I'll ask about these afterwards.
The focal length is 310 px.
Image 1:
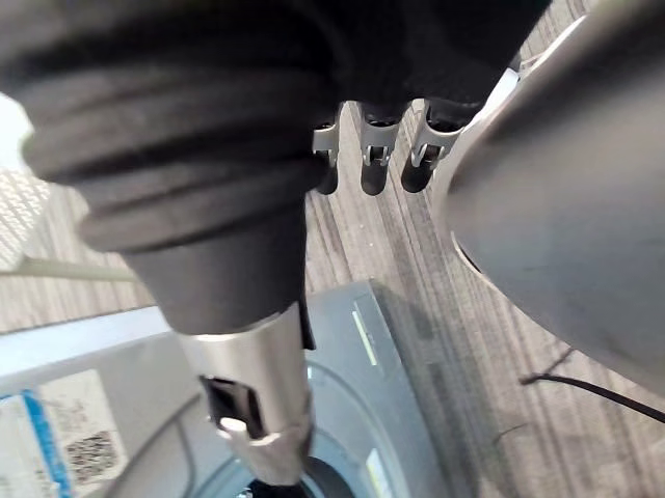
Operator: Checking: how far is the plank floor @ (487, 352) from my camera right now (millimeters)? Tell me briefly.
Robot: Depth: 556 mm.
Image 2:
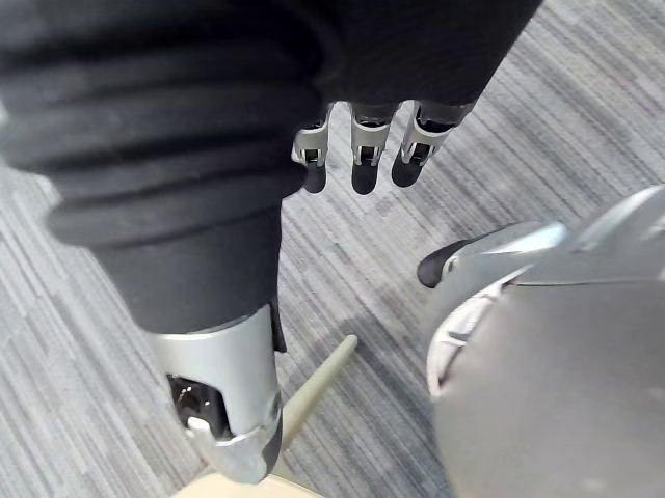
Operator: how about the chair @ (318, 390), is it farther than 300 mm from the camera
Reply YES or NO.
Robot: YES
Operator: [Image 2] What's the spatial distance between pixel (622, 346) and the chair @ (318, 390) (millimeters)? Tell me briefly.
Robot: approx 378 mm
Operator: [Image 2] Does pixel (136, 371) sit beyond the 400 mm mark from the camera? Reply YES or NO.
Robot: YES
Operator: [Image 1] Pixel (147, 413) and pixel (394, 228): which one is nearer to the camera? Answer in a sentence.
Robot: It's pixel (147, 413).
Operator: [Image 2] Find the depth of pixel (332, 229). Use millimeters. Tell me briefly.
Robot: 632 mm, roughly.
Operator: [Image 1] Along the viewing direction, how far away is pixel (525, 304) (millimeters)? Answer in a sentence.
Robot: The depth is 152 mm.
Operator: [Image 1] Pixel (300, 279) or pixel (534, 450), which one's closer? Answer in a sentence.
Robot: The nearer one is pixel (300, 279).
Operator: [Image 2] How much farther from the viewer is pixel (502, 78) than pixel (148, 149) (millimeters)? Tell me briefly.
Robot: Looks like 504 mm.
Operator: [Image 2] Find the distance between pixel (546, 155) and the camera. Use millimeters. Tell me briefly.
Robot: 525 mm from the camera.
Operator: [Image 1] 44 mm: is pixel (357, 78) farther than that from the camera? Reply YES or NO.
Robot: YES
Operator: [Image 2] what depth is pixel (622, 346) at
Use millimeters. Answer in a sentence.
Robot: I'd say 81 mm.
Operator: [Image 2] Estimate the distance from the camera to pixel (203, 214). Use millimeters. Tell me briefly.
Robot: Roughly 46 mm.
